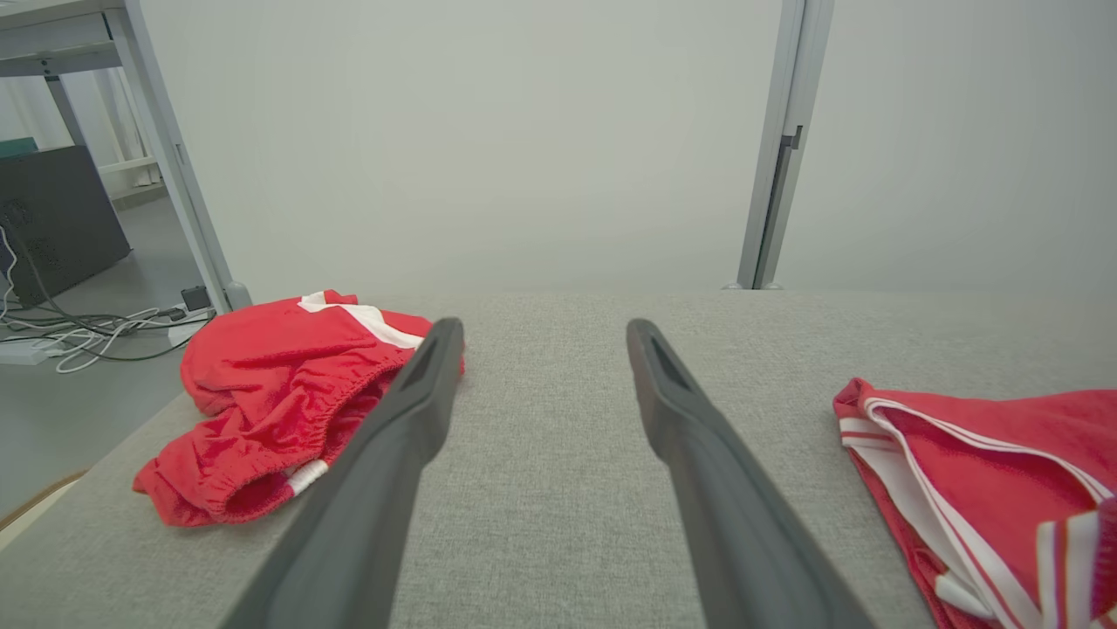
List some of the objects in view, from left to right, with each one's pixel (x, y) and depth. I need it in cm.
white power strip: [178, 335]; 113.3 cm
folded red shirt: [283, 387]; 28.4 cm

